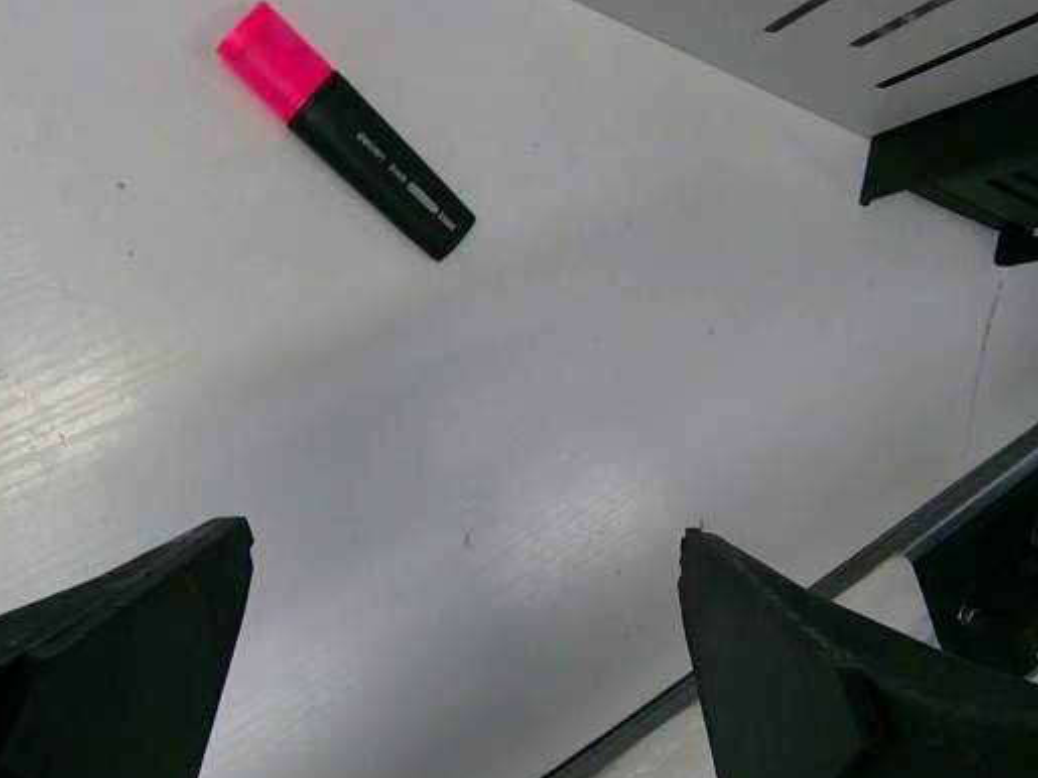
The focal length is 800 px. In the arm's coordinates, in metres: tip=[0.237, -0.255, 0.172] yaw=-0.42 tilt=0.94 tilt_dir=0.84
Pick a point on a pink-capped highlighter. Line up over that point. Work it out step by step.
Pink-capped highlighter: pixel (347, 130)
Going straight down, the gripper lands at: (312, 497)
Error right in the image ~ 0.007 m
Error up in the image ~ 0.131 m
Image right, in the arm's axes = (cos(yaw), sin(yaw)) = (cos(-0.42), sin(-0.42)) = (0.913, -0.408)
Image up, in the arm's axes = (-sin(yaw), cos(yaw)) = (0.408, 0.913)
Move = error right * image right + error up * image up = 0.007 * (0.913, -0.408) + 0.131 * (0.408, 0.913) = (0.060, 0.117) m
Target = tip + move = (0.237, -0.255) + (0.060, 0.117) = (0.297, -0.138) m
Length of the move = sqrt(0.060**2 + 0.117**2) = 0.131 m
Lined up to begin with (within 0.02 m)? 0.131 >= 0.02, so no
